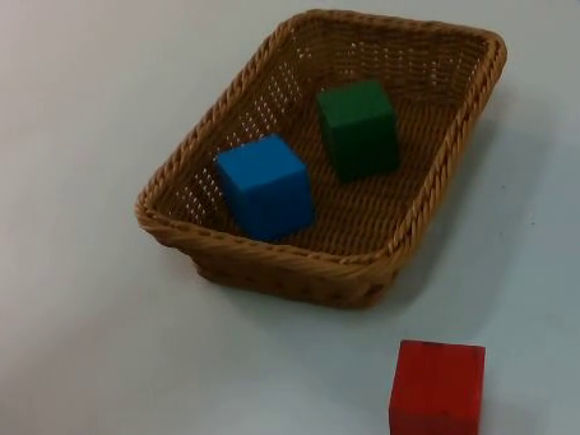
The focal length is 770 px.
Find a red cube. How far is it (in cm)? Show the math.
Pixel: (437, 399)
Edges: (391, 398), (481, 406)
Span in the image = √((481 − 391)² + (406 − 398)²) = 90 px
Physical span ≈ 4.9 cm
Distance = focal length × physical span ÷ span in the image = 770 × 4.9 ÷ 90 = 41.9 cm
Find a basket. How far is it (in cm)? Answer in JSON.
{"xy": [287, 262], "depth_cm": 47.6}
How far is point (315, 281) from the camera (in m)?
0.502
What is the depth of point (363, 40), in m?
0.669
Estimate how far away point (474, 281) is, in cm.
54.3
